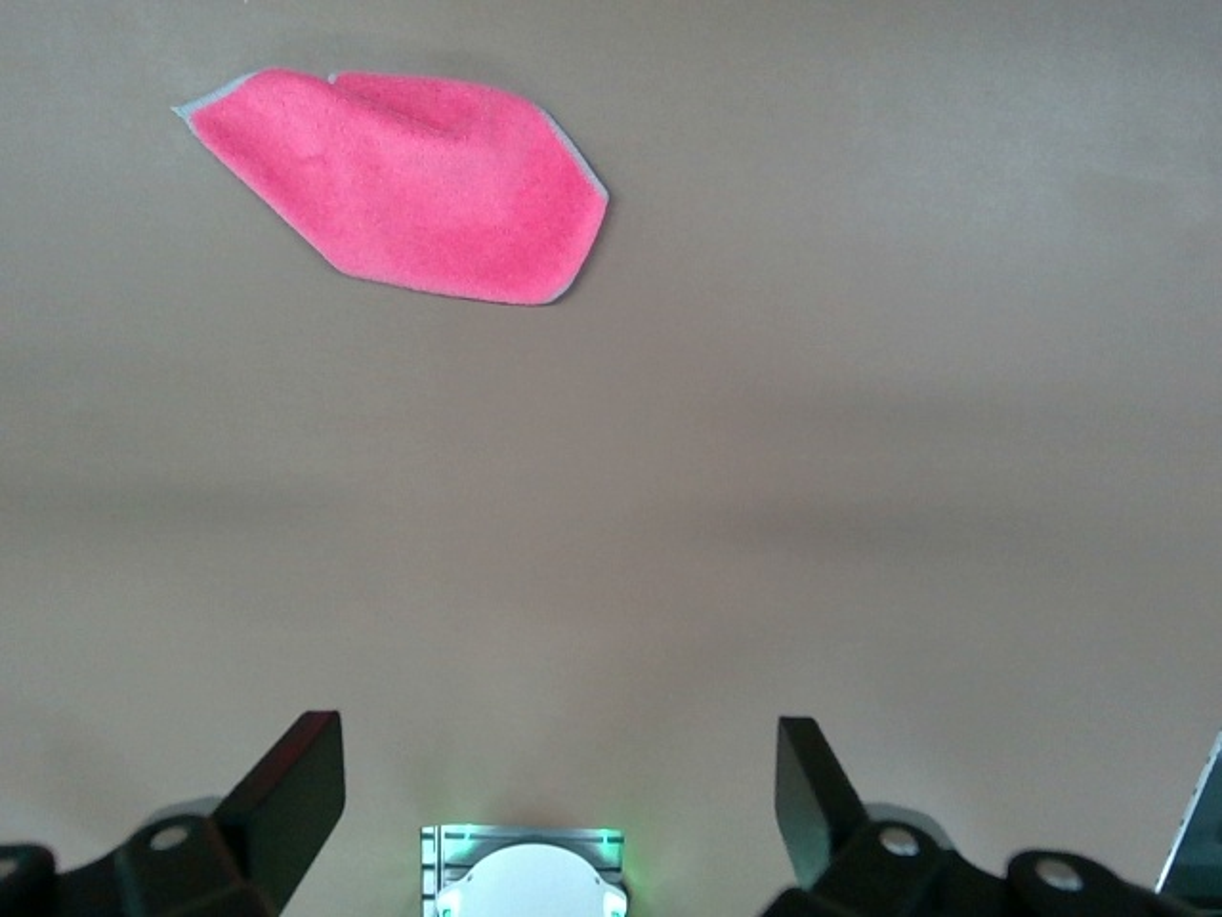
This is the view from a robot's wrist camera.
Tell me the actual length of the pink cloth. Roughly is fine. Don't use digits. twenty-eight centimetres
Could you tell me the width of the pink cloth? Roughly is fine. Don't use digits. fourteen centimetres
